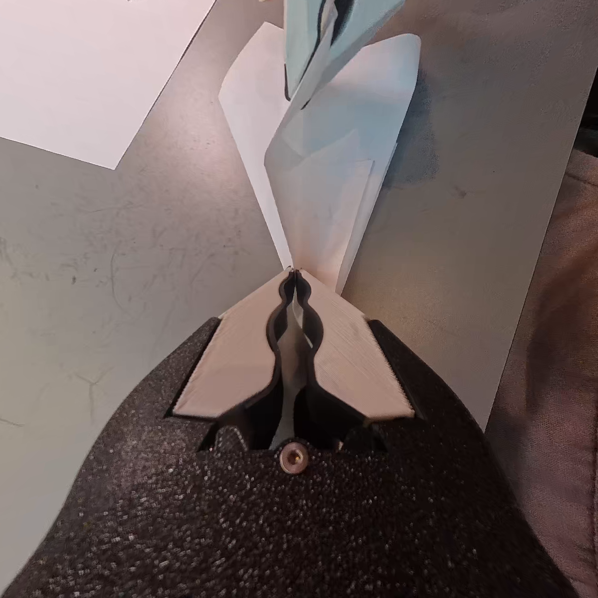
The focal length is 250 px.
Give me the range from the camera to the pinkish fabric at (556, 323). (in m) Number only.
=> 0.147
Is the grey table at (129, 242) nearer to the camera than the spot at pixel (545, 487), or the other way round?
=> spot at pixel (545, 487)
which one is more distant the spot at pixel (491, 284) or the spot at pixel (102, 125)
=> spot at pixel (102, 125)
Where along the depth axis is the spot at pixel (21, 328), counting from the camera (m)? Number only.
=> 0.169
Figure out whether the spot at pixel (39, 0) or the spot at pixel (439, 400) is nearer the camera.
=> spot at pixel (439, 400)
